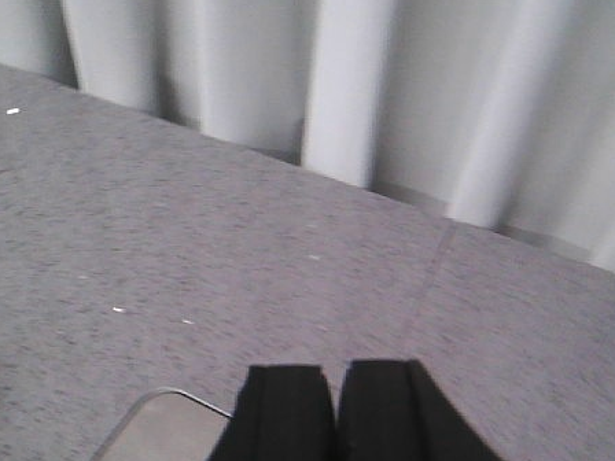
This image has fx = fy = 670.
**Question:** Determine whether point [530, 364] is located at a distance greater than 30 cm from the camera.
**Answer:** yes

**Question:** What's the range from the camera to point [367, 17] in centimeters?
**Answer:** 51.7 cm

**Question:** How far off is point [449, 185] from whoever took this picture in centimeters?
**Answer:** 62.3 cm

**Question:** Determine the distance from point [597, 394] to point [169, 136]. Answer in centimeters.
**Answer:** 44.4 cm

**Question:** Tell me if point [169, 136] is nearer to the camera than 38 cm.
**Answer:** no

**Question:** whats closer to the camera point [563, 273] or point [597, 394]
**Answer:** point [597, 394]

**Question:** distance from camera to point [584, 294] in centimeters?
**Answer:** 57.4 cm

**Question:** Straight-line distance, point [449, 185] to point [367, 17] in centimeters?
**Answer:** 18.3 cm

